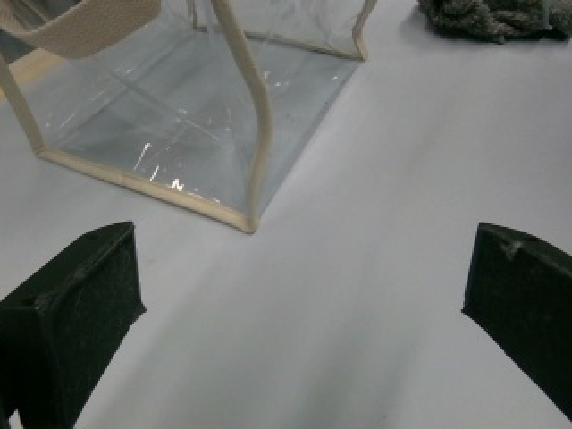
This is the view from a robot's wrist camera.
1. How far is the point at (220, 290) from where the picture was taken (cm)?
Approx. 23.9 cm.
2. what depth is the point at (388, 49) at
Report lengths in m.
Approx. 0.413 m.
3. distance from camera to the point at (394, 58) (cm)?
Approx. 40.2 cm.
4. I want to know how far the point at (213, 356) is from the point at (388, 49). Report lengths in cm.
Approx. 35.5 cm.
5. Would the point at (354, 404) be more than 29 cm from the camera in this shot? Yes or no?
No.
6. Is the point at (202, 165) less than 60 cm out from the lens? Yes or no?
Yes.
